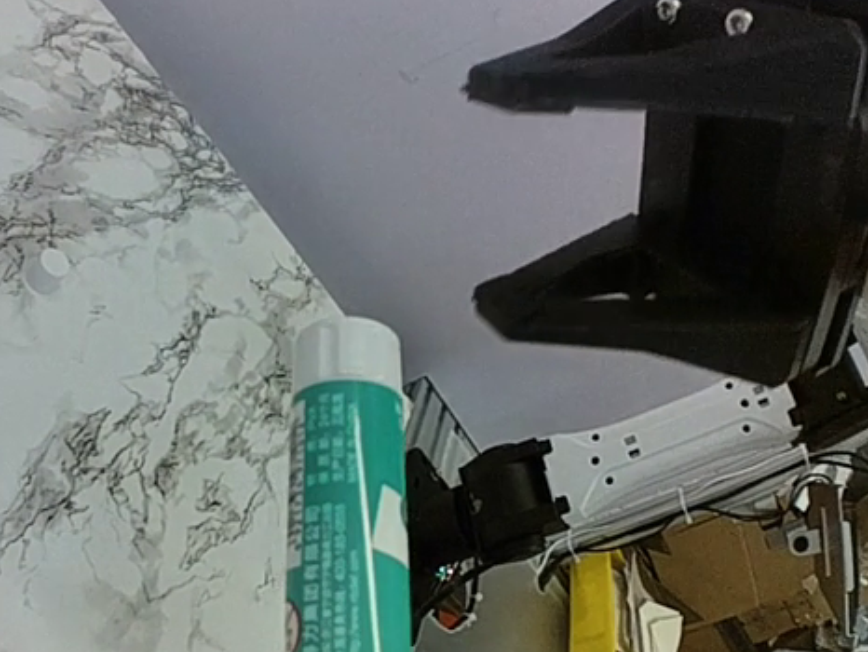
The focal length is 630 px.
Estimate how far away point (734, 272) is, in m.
0.14
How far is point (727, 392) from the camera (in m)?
0.40
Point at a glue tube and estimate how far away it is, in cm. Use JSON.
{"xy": [345, 533], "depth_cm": 9.1}
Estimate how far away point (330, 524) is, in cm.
9.3
